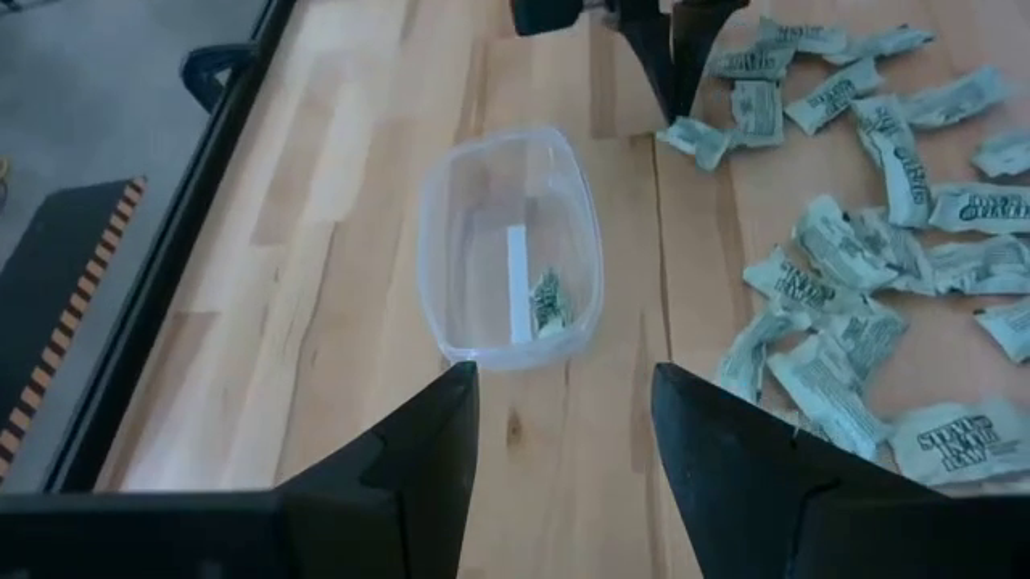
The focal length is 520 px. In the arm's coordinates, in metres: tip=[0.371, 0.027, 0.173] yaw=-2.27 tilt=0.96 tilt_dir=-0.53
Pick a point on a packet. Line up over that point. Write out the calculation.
Packet: pixel (959, 443)
Spot straight below the gripper: (627, 526)
Gap right in the image ≈ 0.143 m
Gap up in the image ≈ 0.025 m
Image right, in the arm's axes = (cos(yaw), sin(yaw)) = (cos(-2.27), sin(-2.27)) = (-0.644, -0.765)
Image up, in the arm's axes = (-sin(yaw), cos(yaw)) = (0.765, -0.644)
Move = gap right × image right + gap up × image up = 0.143 × (-0.644, -0.765) + 0.025 × (0.765, -0.644) = (-0.073, -0.125) m
New position = tip + move = (0.371, 0.027) + (-0.073, -0.125) = (0.298, -0.098) m
Distance to move = √((-0.073)² + (-0.125)²) = 0.145 m
Lined up before moving (within 0.02 m)? 0.145 ≥ 0.02, so no
